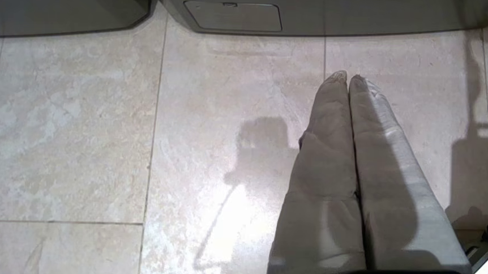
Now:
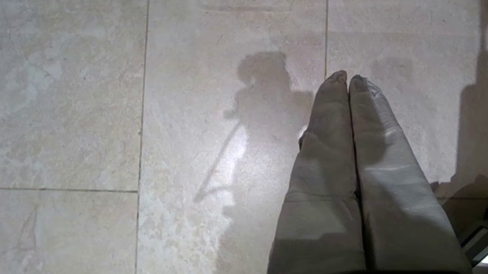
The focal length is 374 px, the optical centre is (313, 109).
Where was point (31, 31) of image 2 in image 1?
[55, 74]
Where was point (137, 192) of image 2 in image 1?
[142, 225]
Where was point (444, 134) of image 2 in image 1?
[436, 167]
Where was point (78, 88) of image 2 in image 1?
[93, 124]
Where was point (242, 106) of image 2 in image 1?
[245, 141]
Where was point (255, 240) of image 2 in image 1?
[255, 273]
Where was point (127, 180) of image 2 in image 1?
[133, 213]
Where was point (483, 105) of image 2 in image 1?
[471, 139]
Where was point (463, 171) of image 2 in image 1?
[456, 203]
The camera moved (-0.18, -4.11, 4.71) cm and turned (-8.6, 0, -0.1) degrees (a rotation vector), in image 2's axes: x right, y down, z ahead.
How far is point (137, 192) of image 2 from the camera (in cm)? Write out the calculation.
Match in image 1: (142, 225)
Lens distortion: small
Corrected for the turn = (142, 225) rotated by (8.6, 0, 0.1) degrees = (148, 165)
Disparity in y = 165 - 192 = -27 px
Pixels from centre = 165 - 109 = 56 px
Depth = (focal length * move down - pixels from centre * move ahead) / disparity = (374 * (-4.11) - 56 * 4.71) / (-27) = (-1537.14 - 263.76) / (-27) = -1800.9 / (-27) = 66.7 cm
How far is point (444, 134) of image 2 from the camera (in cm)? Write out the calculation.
Match in image 1: (436, 167)
Lens distortion: small
Corrected for the turn = (436, 167) rotated by (8.6, 0, 0.1) degrees = (434, 111)
Disparity in y = 111 - 134 = -23 px
Pixels from centre = 111 - 109 = 2 px
Depth = (focal length * move down - pixels from centre * move ahead) / disparity = (374 * (-4.11) - 2 * 4.71) / (-23) = (-1537.14 - 9.42) / (-23) = -1546.56 / (-23) = 67.2 cm
